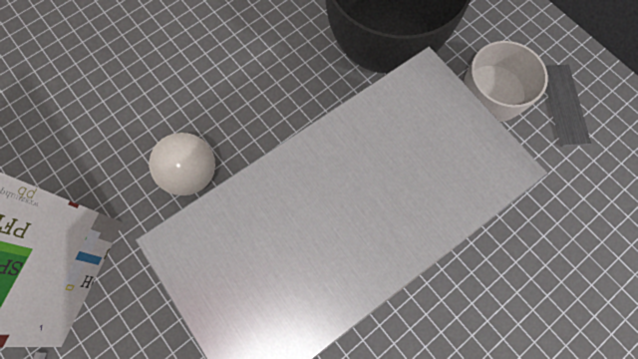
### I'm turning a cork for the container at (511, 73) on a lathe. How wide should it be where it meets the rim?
5.1 cm

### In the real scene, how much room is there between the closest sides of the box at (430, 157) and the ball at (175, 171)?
2.5 cm

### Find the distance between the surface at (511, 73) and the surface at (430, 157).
15.1 cm

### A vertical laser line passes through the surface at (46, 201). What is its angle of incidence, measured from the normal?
76°

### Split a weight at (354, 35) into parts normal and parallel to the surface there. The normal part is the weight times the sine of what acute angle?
2°

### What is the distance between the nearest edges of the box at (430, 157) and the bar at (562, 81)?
7.1 cm

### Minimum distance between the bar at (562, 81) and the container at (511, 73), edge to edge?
1.7 cm

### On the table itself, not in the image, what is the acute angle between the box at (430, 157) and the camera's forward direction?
53°

